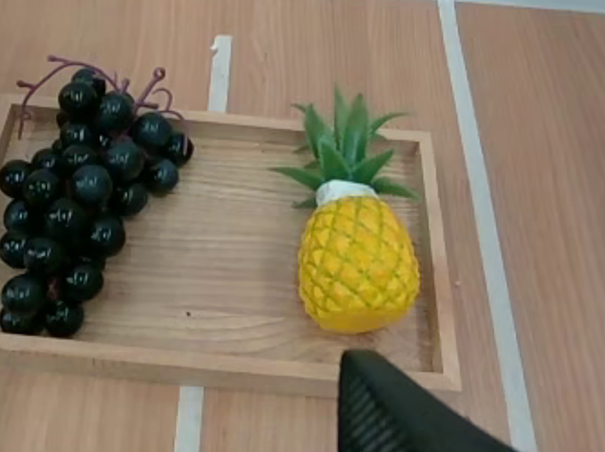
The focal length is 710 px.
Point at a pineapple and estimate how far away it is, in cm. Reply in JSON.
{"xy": [357, 256], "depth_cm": 32.7}
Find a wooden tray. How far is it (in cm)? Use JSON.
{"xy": [200, 309], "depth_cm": 37.1}
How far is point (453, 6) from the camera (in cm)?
52.7
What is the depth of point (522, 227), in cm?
41.8
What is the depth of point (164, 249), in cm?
39.0
